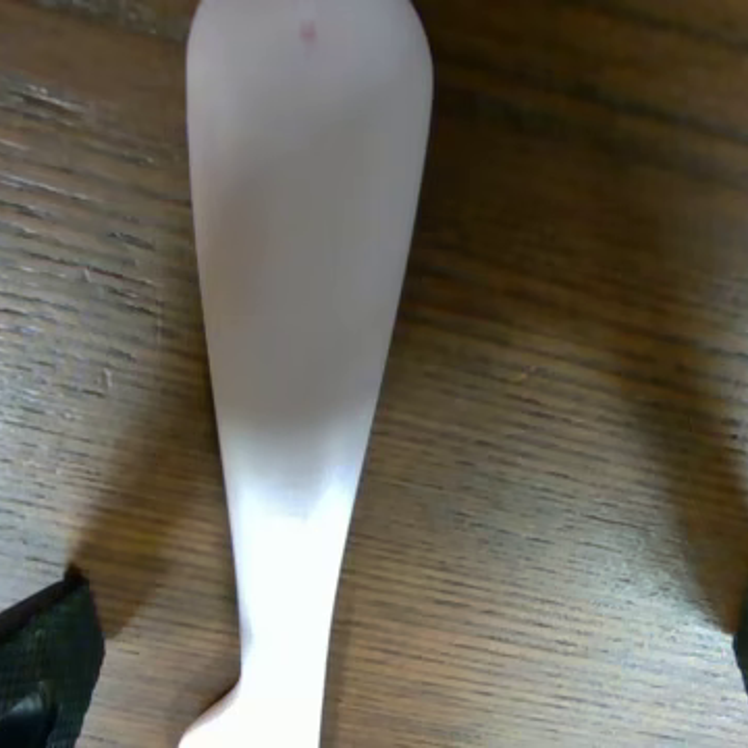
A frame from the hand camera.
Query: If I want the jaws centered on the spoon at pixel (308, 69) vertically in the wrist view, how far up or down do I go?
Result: 70 millimetres up.
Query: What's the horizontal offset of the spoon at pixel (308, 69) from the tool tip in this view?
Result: 10 millimetres to the left.
